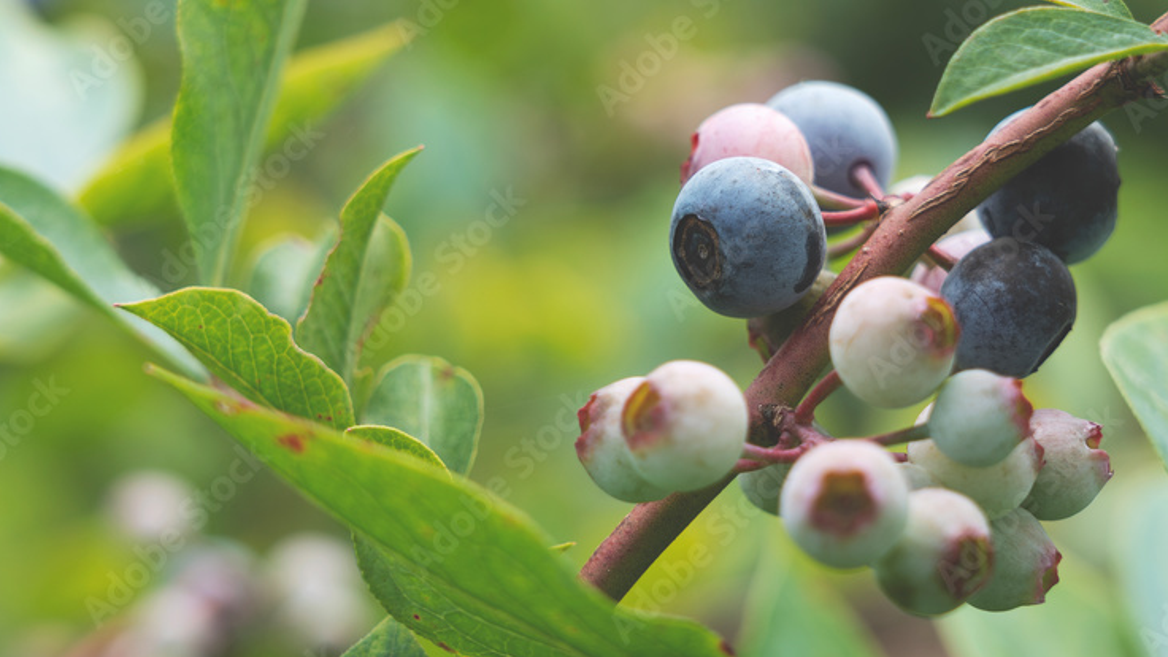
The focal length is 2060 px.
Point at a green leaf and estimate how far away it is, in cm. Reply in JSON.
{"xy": [484, 575], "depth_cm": 16.3}
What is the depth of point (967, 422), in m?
0.169
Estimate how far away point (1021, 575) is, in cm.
17.4
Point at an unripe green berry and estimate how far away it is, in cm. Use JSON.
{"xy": [983, 480], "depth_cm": 17.5}
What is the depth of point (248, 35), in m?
0.209
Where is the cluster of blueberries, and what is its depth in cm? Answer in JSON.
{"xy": [876, 353], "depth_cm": 16.7}
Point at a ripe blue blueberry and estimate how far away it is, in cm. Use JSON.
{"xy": [746, 237], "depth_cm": 17.7}
